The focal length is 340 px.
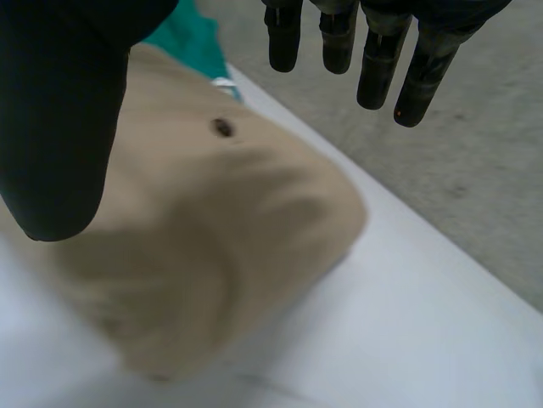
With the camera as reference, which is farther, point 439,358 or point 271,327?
point 439,358

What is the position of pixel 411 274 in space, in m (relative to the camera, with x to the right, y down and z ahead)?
(0.154, 0.079, 0.360)

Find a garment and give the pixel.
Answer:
(212, 246)

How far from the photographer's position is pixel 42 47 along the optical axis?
5.9 centimetres

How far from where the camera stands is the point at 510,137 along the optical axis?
0.510 meters

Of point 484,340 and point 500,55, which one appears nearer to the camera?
point 484,340

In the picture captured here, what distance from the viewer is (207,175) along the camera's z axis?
0.601 feet

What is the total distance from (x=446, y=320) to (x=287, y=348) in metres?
0.204

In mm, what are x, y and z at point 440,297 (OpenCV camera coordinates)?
(183, 102, 353)

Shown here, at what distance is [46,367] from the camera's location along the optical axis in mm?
125

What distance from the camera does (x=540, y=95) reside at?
0.485 m

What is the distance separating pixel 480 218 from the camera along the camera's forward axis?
544mm

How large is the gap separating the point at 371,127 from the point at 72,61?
0.630 m

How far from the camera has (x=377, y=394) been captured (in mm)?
198

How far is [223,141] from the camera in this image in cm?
18.5

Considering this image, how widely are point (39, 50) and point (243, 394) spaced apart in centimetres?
15.6

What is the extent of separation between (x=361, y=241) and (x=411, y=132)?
325mm

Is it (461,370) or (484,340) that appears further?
(484,340)
